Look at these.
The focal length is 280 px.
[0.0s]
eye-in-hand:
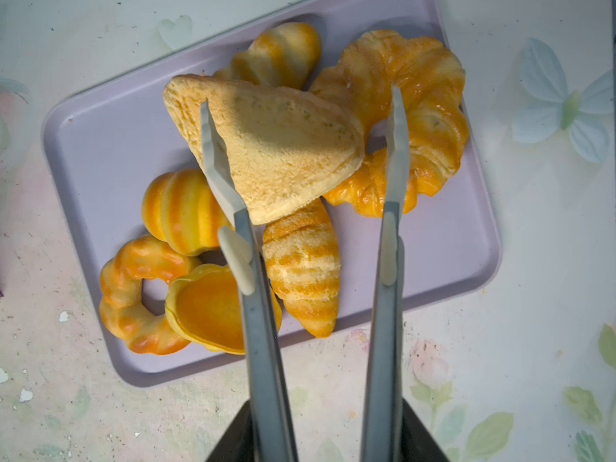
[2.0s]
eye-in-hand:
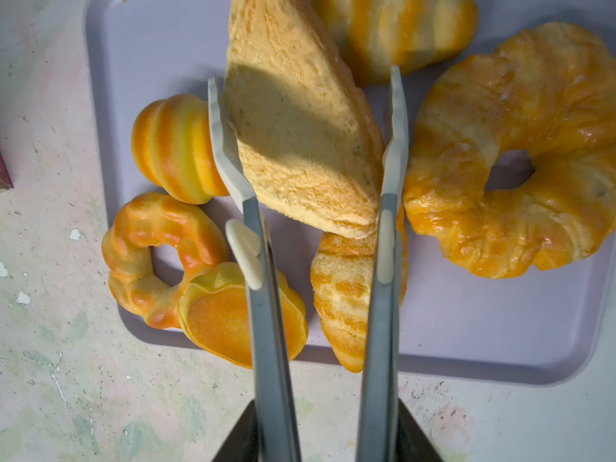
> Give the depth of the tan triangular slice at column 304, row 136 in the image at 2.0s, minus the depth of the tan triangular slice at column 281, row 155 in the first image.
-5.9 centimetres
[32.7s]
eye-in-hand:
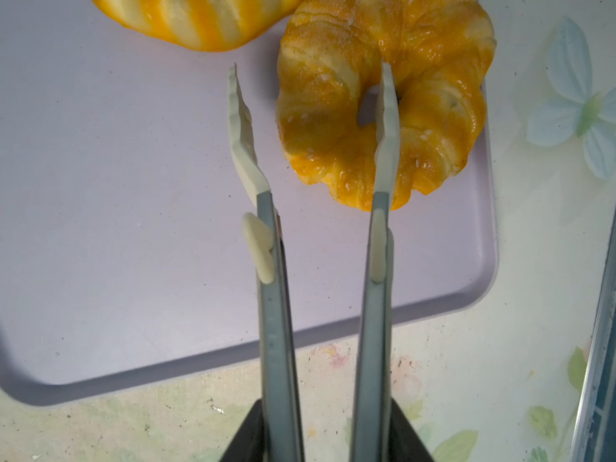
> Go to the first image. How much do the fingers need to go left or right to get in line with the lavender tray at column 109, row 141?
left: 20.4 centimetres
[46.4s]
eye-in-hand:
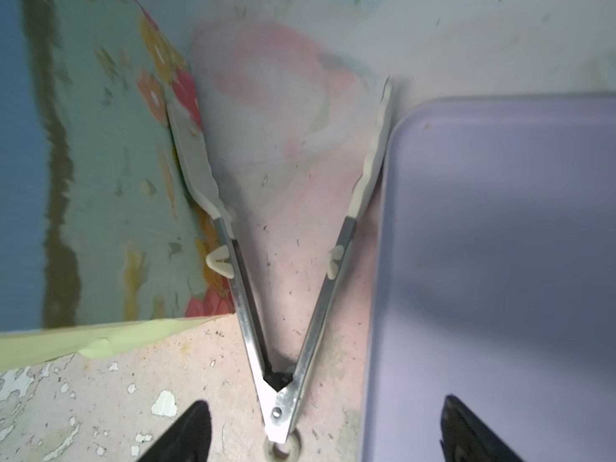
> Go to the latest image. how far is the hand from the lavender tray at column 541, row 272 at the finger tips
16.0 centimetres
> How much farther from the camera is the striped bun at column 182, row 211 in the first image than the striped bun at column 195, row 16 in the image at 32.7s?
6.1 centimetres
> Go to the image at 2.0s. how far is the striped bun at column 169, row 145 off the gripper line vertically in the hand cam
up: 6.3 centimetres
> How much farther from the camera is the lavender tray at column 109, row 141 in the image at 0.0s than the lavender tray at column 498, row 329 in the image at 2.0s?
5.6 centimetres
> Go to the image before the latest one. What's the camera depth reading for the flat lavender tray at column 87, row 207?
19.7 centimetres
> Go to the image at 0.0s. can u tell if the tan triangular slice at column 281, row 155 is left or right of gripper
left
